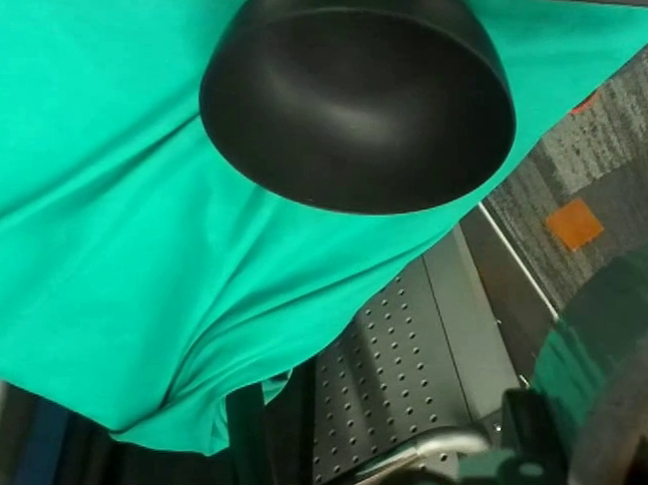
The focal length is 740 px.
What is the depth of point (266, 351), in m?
0.527
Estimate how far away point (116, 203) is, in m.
0.463
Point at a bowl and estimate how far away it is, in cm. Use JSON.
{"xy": [361, 109], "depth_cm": 43.9}
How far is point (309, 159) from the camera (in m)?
0.444
